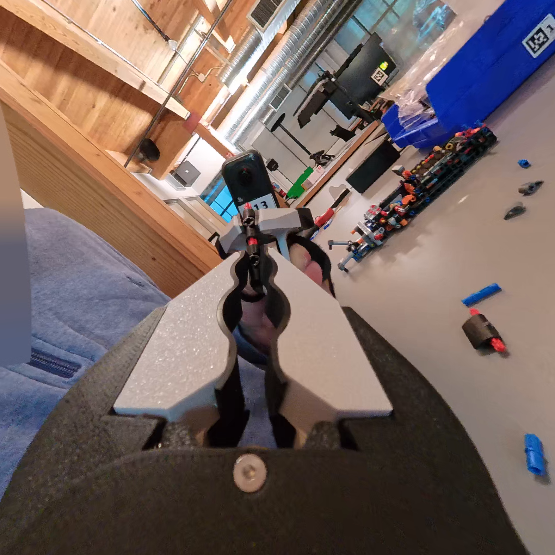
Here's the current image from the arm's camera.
Q1. Compute the depth of pixel (140, 37) in camera coordinates. Measure in cm.
A1. approx. 332.0 cm

Q2. I need to know which is nearer the camera, pixel (462, 71) or pixel (136, 46).
A2. pixel (462, 71)

Q3. Which one is more in the foreground, pixel (118, 65) or pixel (444, 201)?
A3. pixel (444, 201)

Q4. What's the camera depth reading for pixel (493, 336) (cm)?
A4. approx. 18.1 cm

